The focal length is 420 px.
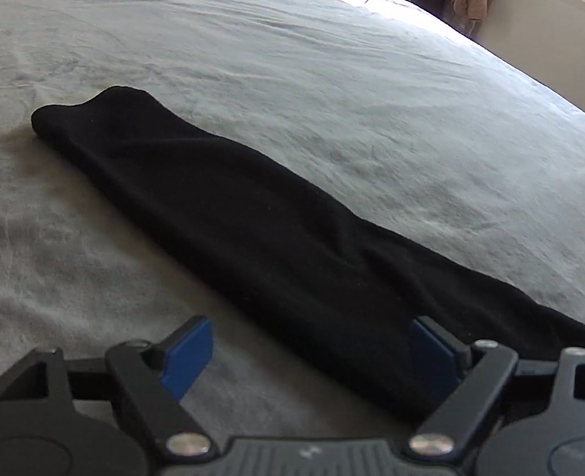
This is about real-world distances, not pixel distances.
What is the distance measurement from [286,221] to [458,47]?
1.037 metres

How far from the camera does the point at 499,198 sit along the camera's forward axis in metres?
0.336

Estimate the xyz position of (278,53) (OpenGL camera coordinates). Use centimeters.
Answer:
(-1.9, 22.3, -47.0)

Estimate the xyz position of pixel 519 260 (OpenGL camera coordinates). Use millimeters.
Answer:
(164, -17, -269)

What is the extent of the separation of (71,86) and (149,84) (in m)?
0.068

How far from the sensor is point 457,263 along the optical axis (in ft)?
0.807

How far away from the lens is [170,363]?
105 millimetres

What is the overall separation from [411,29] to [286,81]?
723 millimetres

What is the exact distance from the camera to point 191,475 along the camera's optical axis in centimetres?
5.3

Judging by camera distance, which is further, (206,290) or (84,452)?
(206,290)

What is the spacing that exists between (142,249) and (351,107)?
0.905 feet

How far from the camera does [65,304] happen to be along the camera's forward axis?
0.151 meters

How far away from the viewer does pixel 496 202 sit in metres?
0.327

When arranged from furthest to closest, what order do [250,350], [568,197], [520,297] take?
1. [568,197]
2. [520,297]
3. [250,350]

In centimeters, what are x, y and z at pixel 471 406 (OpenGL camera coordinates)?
(3.3, -3.2, -6.9)

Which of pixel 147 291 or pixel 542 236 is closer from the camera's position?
pixel 147 291

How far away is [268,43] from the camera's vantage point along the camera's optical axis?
497 mm

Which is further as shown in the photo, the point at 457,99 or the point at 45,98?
the point at 457,99

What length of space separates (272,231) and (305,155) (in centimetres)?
10.0

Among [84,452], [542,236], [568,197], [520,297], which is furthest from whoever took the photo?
[568,197]

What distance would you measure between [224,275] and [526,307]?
6.85 inches

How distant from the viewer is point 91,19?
0.434 m

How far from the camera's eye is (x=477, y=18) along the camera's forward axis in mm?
1894
